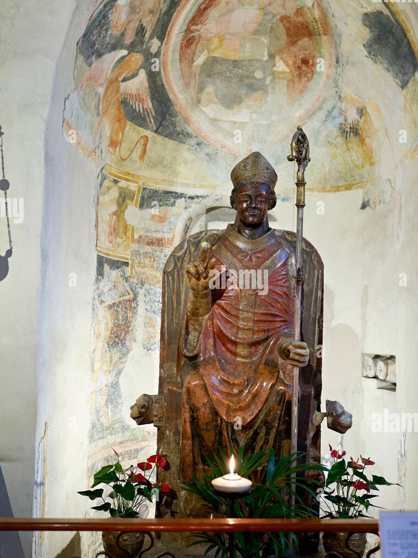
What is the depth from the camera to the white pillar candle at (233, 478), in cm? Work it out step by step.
Opposite edges: (235, 461), (213, 489)
Physical size across the view: about 16.1 cm
Apparent size = sqrt((235 - 213)^2 + (489 - 461)^2) = 36 px
Focal length: about 620 px
Depth = focal length * physical size / apparent size = 620 * 16.1 / 36 = 277.3 cm
